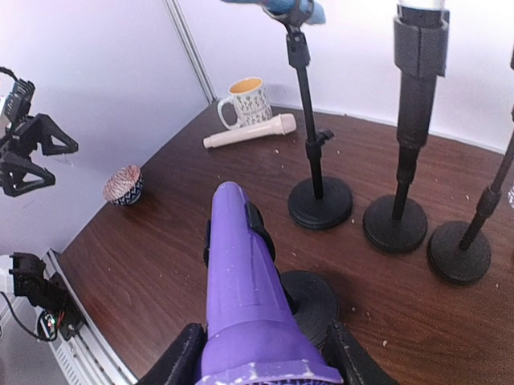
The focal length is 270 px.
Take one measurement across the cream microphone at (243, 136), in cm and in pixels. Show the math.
Actual size ≈ 23.0 cm
Opposite edges: (206, 148), (294, 120)
Size in the image = √((294 − 206)² + (148 − 120)²) = 92 px
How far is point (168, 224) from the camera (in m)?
0.54
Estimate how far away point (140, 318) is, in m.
0.41
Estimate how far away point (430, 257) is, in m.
0.34
